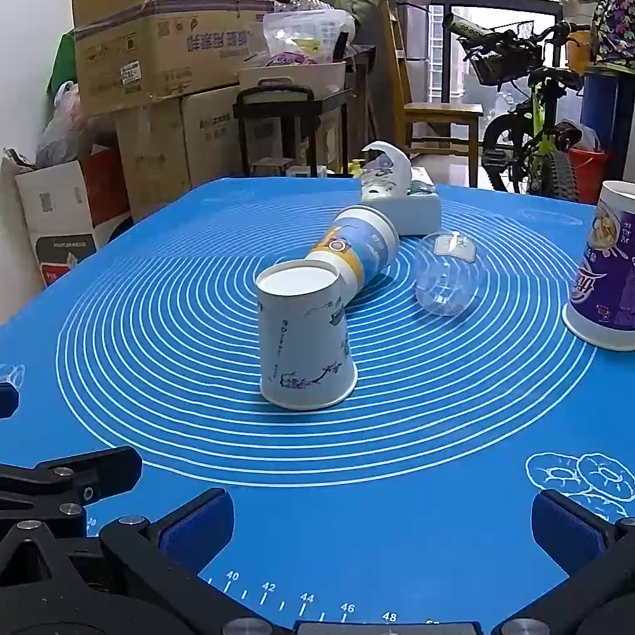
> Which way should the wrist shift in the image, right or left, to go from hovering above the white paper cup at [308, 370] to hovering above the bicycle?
right
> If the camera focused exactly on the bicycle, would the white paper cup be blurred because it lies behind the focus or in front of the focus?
in front of the focus
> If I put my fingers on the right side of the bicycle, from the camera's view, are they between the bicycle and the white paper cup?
no
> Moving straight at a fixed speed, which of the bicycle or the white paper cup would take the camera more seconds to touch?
the bicycle
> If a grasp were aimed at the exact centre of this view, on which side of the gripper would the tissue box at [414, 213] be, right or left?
right
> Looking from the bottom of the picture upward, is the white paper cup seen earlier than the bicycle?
yes
